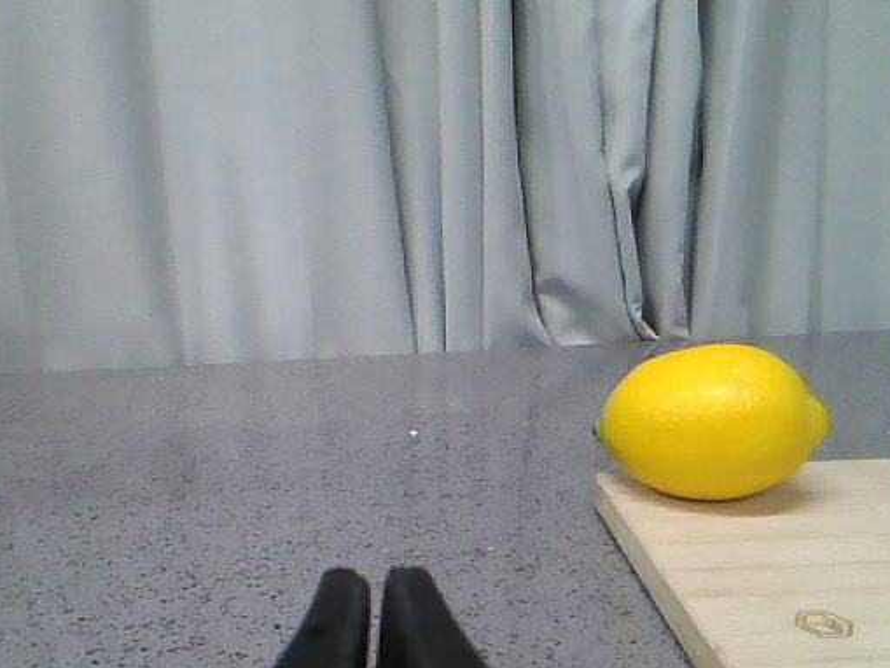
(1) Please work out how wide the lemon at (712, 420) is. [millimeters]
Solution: 73 mm
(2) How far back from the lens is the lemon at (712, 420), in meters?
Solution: 0.347 m
